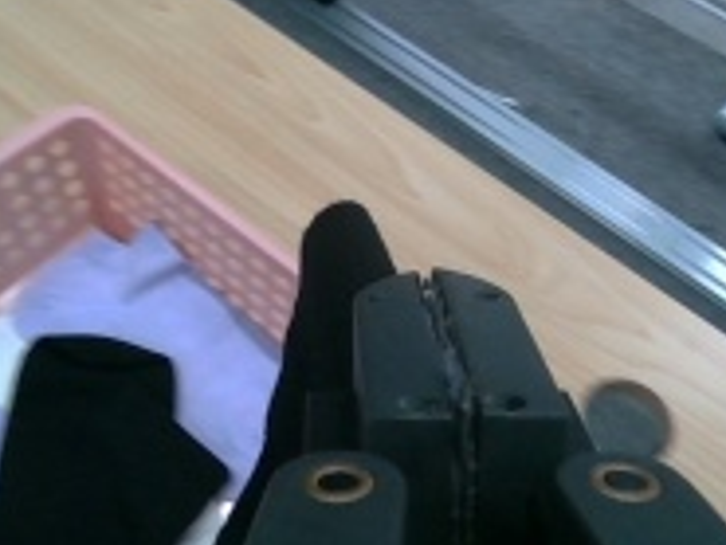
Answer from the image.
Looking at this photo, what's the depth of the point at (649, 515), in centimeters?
Around 6.7 cm.

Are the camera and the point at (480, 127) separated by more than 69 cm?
Yep

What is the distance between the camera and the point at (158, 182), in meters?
Roughly 0.417 m from the viewpoint.

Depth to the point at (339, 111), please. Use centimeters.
The point at (339, 111) sits about 54.9 cm away.

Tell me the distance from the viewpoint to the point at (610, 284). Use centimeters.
Maybe 49.5 cm.

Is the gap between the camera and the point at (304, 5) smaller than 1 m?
Nope

